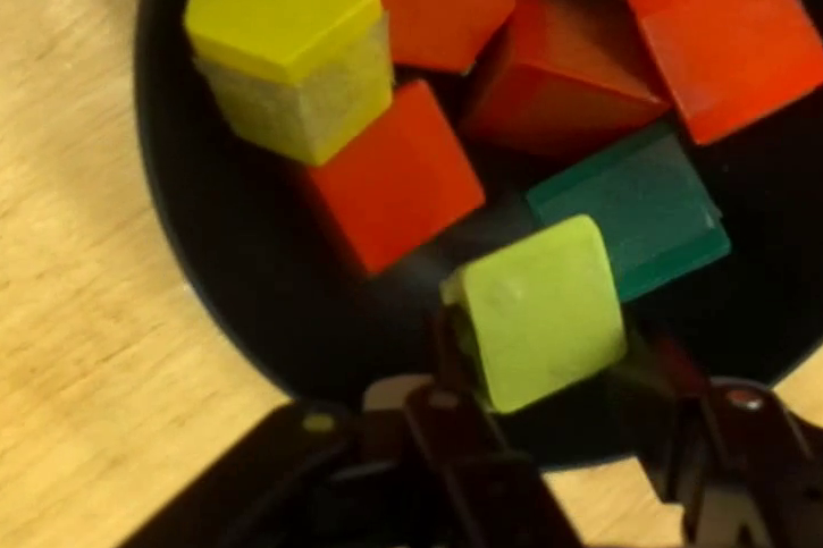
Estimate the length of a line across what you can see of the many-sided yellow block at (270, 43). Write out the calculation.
Real span ≈ 4.0 cm
Edge pixels: (194, 64), (385, 13)
Span in the image = √((385 - 194)² + (64 - 13)²) = 198 px
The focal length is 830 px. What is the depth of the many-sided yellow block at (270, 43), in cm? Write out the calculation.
Distance from the camera = focal length × real span / span in the image = 830 × 4.0 / 198 = 16.8 cm
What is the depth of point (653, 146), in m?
0.204
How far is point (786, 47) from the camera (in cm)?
18.3
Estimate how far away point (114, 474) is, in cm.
26.9
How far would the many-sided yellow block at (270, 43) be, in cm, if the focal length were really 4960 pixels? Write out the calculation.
Distance from the camera = focal length × real span / span in the image = 4960 × 4.0 / 198 = 100.2 cm
